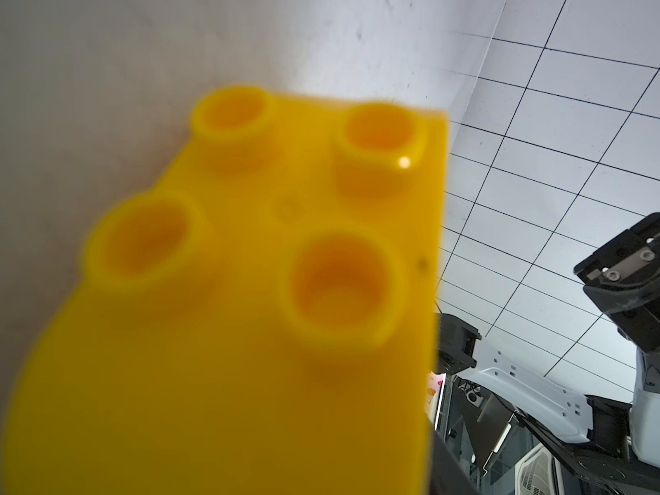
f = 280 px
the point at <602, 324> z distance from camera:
0.63 meters
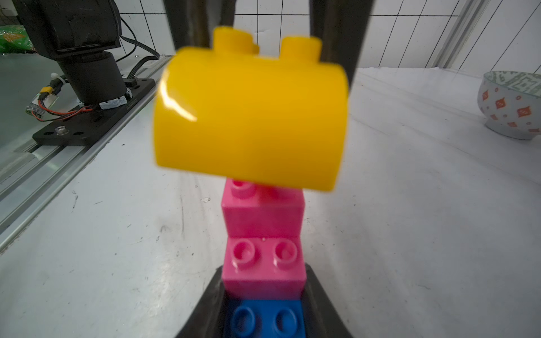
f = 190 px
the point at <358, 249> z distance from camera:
0.14 meters
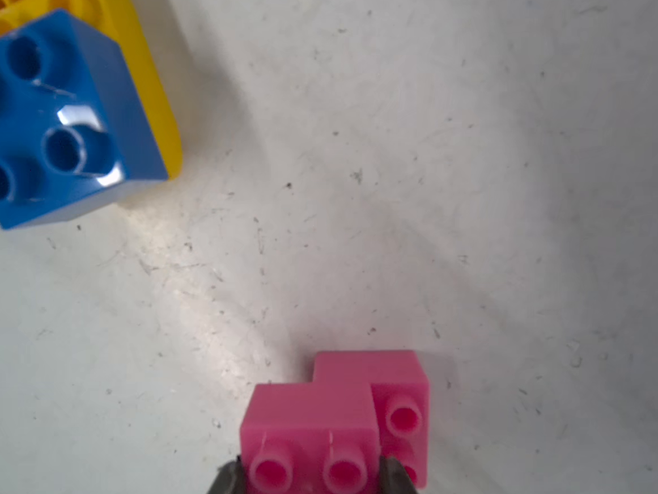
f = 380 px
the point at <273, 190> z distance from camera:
0.11 meters
